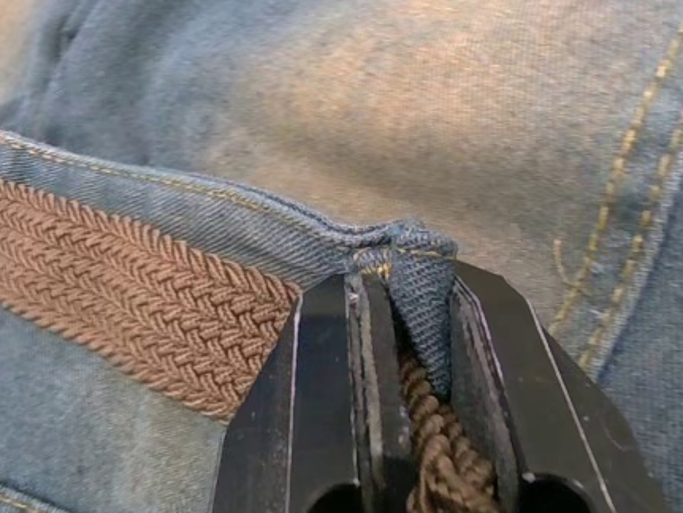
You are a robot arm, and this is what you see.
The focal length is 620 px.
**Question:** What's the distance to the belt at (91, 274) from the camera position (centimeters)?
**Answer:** Roughly 11.7 cm from the viewpoint.

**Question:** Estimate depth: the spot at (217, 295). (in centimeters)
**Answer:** 10.5 cm or so.

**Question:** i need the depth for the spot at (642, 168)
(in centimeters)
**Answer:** The camera is 9.7 cm from the spot at (642, 168).

